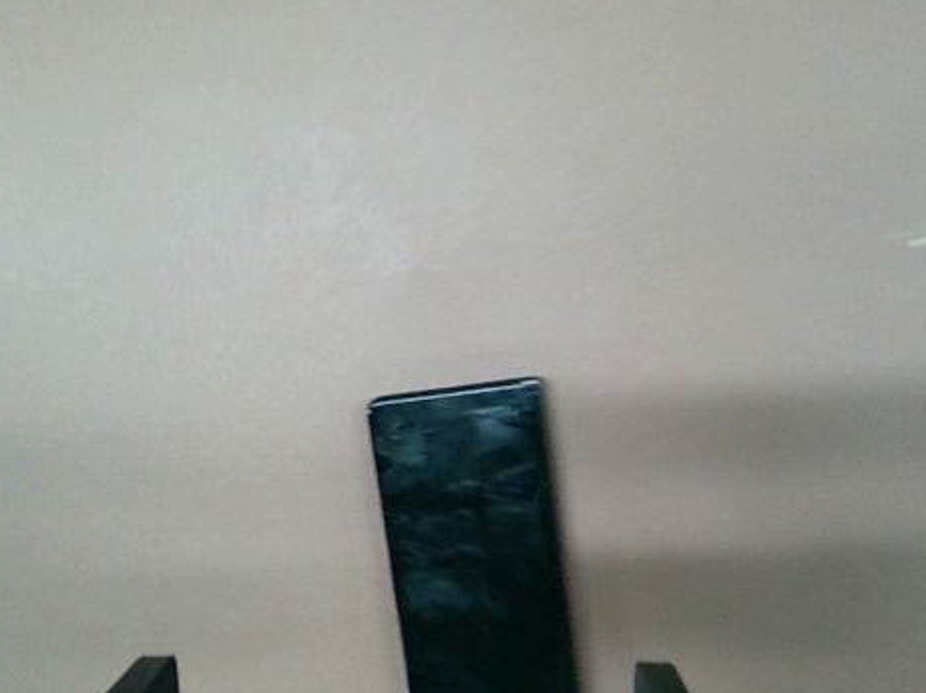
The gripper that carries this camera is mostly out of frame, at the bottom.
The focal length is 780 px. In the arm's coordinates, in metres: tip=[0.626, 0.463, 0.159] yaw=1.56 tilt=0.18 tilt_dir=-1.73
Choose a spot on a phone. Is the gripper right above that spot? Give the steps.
Phone: pixel (463, 454)
Spot straight below the gripper: (502, 513)
Offset right in the image ≈ -0.015 m
Offset up in the image ≈ 0.024 m
Image right, in the arm's axes = (cos(yaw), sin(yaw)) = (cos(1.56), sin(1.56)) = (0.011, 1.000)
Image up, in the arm's axes = (-sin(yaw), cos(yaw)) = (-1.000, 0.011)
Move = offset right × image right + offset up × image up = -0.015 × (0.011, 1.000) + 0.024 × (-1.000, 0.011) = (-0.024, -0.015) m
New position = tip + move = (0.626, 0.463) + (-0.024, -0.015) = (0.602, 0.448) m
Distance to move = √((-0.024)² + (-0.015)²) = 0.028 m
Lined up (within 0.02 m)? 0.028 ≥ 0.02, so no
